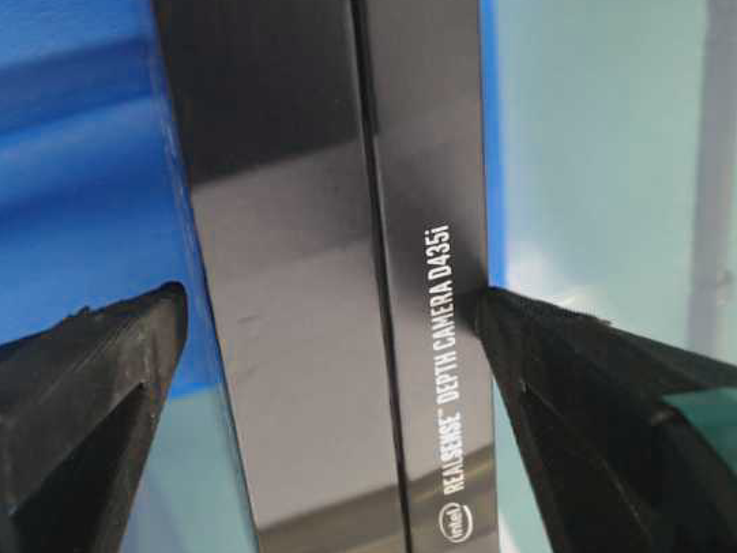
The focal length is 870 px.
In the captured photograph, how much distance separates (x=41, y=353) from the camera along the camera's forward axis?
0.122 meters

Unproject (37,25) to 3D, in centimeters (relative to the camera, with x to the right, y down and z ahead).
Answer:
(-8.4, -6.4, 21.6)

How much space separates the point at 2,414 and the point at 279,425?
74 millimetres

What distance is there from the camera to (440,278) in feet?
0.530

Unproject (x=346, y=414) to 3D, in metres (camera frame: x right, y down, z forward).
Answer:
(-0.004, 0.027, 0.170)

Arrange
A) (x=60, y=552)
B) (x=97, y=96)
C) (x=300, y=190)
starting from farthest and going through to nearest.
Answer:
(x=97, y=96)
(x=300, y=190)
(x=60, y=552)

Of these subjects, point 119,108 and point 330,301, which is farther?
point 119,108

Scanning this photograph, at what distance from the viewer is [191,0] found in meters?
0.129

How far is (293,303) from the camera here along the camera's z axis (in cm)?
15.7

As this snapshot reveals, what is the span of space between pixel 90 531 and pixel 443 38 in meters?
0.094

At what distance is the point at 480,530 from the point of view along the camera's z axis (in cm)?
19.1

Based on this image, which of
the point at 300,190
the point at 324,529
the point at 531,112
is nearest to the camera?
the point at 300,190

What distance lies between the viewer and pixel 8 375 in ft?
0.370

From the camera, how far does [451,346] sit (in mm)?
169

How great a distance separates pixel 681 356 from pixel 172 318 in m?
0.086

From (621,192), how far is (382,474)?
13.3cm

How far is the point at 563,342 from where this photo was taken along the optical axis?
0.402 ft

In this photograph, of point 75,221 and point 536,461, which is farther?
point 75,221

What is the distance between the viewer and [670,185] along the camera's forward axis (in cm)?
27.1

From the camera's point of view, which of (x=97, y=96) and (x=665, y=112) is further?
(x=665, y=112)

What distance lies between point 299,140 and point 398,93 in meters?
0.018

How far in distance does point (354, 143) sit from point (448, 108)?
17mm

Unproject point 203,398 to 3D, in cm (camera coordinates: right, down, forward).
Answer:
(-5.1, 3.8, 26.6)
